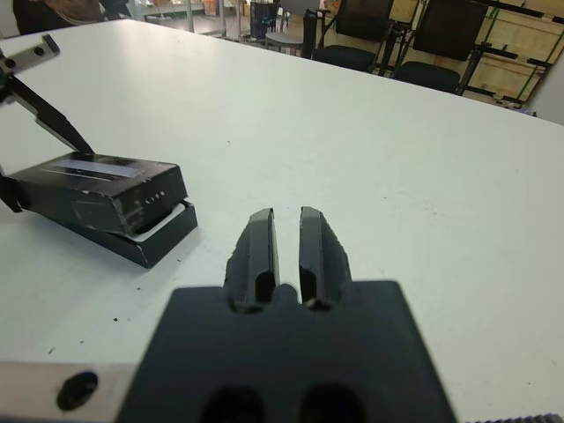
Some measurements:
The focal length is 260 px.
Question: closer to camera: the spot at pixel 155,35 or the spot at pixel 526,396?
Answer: spot at pixel 526,396

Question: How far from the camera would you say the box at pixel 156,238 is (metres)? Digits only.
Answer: 0.166

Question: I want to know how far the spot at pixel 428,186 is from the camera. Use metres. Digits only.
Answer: 0.273

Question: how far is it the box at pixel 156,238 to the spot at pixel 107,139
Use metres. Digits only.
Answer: 0.189

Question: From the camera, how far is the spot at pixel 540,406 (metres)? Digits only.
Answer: 0.133

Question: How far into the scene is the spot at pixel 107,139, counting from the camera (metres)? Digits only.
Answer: 0.280

